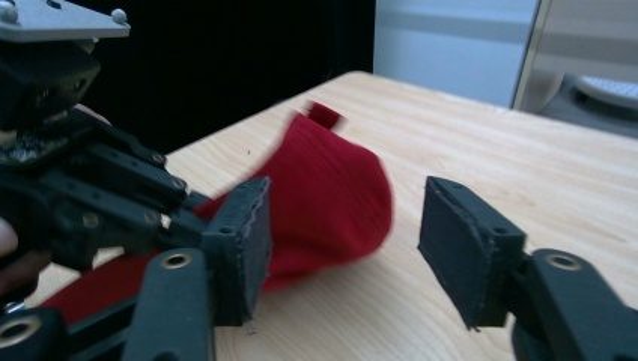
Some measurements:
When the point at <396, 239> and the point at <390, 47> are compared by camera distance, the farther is the point at <390, 47>.
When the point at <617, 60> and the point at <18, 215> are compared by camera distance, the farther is the point at <617, 60>.
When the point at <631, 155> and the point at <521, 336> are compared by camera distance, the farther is the point at <631, 155>.
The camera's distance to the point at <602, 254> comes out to 270 millimetres.
